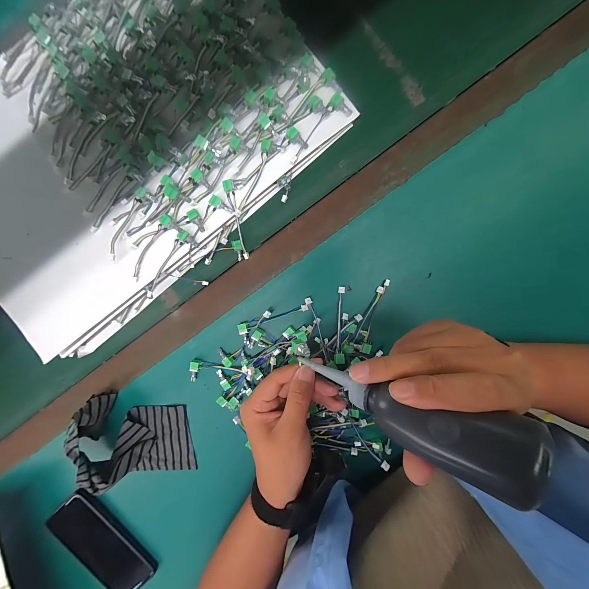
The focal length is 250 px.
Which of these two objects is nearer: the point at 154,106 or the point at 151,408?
the point at 154,106

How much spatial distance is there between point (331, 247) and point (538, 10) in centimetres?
36.6

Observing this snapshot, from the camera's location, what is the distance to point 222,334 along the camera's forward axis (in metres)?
0.343

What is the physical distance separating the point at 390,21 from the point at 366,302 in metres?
0.354

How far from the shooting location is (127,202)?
31.2 cm

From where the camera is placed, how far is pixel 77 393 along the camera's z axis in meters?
0.365

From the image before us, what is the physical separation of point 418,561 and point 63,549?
501mm

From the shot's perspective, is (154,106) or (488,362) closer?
(488,362)

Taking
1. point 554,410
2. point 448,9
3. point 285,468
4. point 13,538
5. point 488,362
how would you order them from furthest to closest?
1. point 13,538
2. point 448,9
3. point 554,410
4. point 285,468
5. point 488,362

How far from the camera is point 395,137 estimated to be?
32.1 cm

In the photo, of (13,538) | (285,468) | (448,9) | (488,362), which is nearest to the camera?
(488,362)

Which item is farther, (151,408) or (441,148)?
(151,408)

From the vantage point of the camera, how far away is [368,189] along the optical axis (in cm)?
31.5

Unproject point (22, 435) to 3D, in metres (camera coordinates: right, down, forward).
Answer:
(-0.419, 0.218, 0.392)

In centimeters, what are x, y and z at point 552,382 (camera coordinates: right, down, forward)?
(27.3, 9.3, 26.8)

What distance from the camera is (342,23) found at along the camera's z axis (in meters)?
0.317

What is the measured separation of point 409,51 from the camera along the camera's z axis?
0.318 metres

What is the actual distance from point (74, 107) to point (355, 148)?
348 millimetres

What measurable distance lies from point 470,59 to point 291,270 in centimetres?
33.6

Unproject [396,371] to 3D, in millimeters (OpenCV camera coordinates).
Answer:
(68, 51, 168)

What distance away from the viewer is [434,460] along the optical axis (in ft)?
0.483

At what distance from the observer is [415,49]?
0.317m

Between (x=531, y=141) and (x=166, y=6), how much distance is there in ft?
1.525
